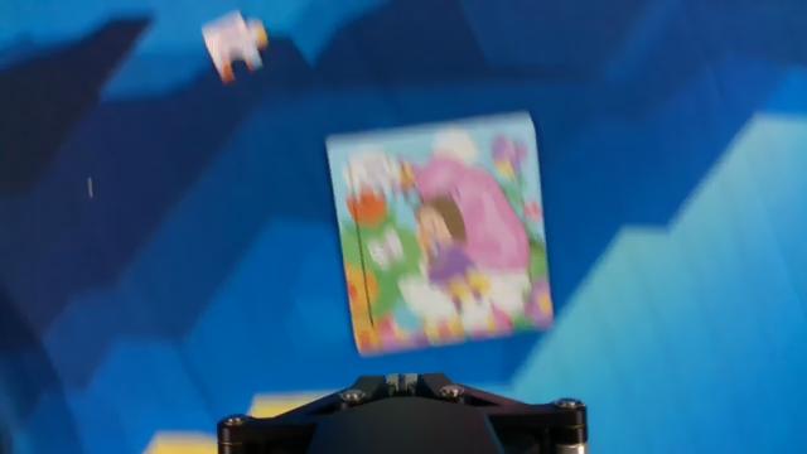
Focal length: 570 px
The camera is 37.3 cm above the table.
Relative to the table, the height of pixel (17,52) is 0.0 cm.
